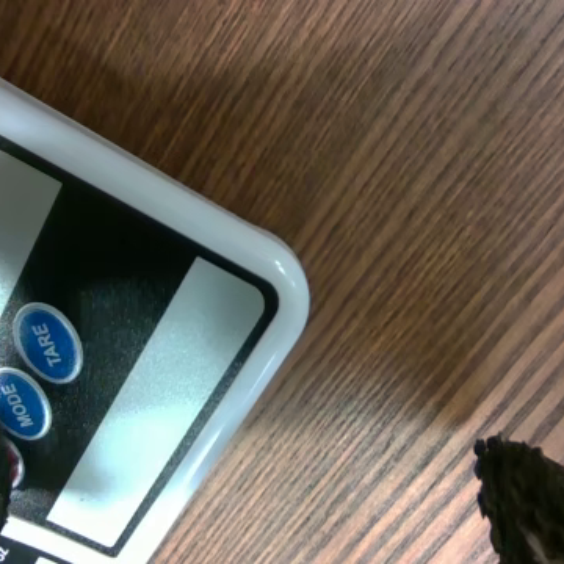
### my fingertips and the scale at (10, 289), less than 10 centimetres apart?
yes

